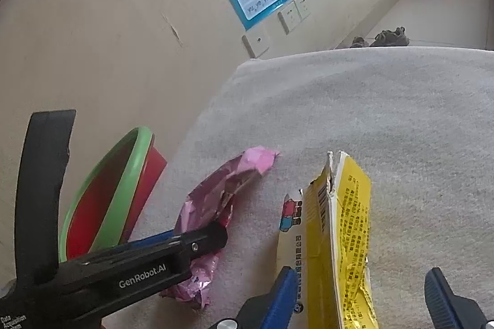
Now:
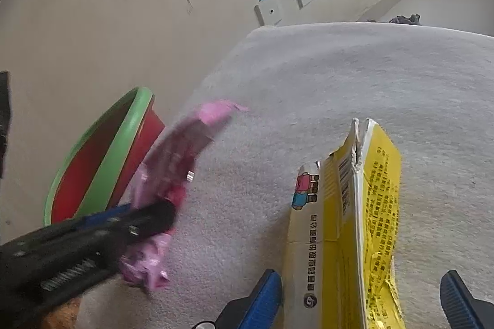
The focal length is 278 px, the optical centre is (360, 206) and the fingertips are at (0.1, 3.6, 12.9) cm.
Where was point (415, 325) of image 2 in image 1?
[390, 327]
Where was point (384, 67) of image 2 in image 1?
[360, 93]
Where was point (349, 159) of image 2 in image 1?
[325, 187]
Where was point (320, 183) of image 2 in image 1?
[303, 208]
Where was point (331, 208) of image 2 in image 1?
[313, 229]
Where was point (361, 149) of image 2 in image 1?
[335, 178]
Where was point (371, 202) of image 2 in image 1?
[344, 223]
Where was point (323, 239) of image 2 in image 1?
[307, 255]
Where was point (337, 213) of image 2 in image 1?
[318, 233]
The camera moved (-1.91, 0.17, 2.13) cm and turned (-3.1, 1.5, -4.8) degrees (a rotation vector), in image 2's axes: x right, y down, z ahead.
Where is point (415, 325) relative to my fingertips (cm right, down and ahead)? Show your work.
In image 1: (390, 327)
Lens distortion: too large to triangulate
Depth ≈ 12.6 cm
Right of the camera ≈ 2.7 cm
Down from the camera ≈ 5.9 cm
Offset = (right, down, depth) - fingertips = (2.7, 5.9, 12.6) - (0.1, 3.6, 12.9) = (2.6, 2.3, -0.3) cm
Between the fingers? no
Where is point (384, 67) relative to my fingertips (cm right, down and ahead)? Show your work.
In image 1: (360, 93)
Lens distortion: too large to triangulate
Depth ≈ 22.1 cm
Right of the camera ≈ 2.1 cm
Down from the camera ≈ -12.2 cm
Offset = (right, down, depth) - fingertips = (2.1, -12.2, 22.1) - (0.1, 3.6, 12.9) = (2.0, -15.8, 9.2) cm
Between the fingers? no
